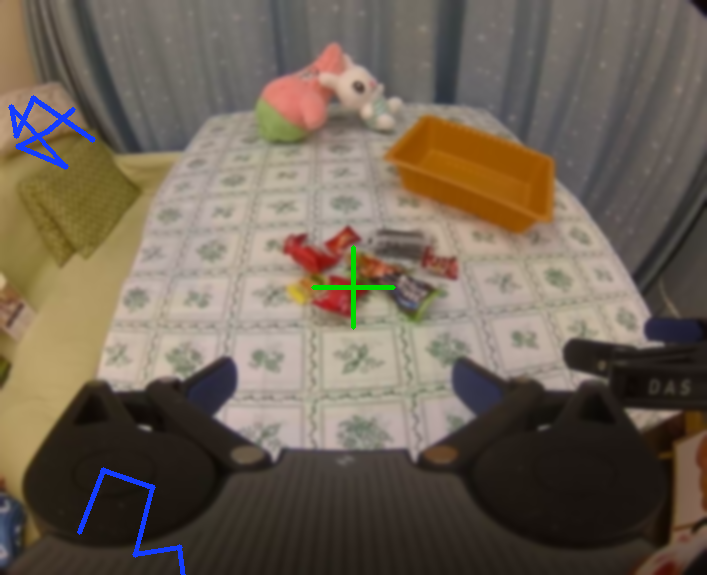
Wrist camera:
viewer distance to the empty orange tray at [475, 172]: 56 cm
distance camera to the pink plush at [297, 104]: 57 cm
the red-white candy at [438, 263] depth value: 41 cm
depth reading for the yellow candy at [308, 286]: 39 cm
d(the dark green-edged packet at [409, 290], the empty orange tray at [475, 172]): 33 cm
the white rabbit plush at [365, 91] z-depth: 60 cm
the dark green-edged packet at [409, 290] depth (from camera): 37 cm
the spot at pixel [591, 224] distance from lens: 48 cm
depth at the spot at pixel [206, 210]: 51 cm
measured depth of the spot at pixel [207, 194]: 54 cm
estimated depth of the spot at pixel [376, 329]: 37 cm
